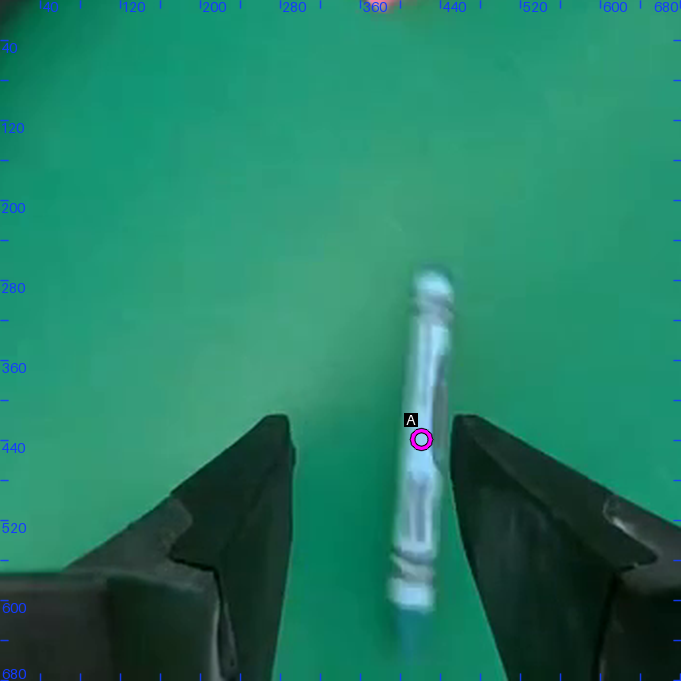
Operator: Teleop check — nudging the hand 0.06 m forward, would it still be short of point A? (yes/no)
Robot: no
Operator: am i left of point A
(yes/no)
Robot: yes
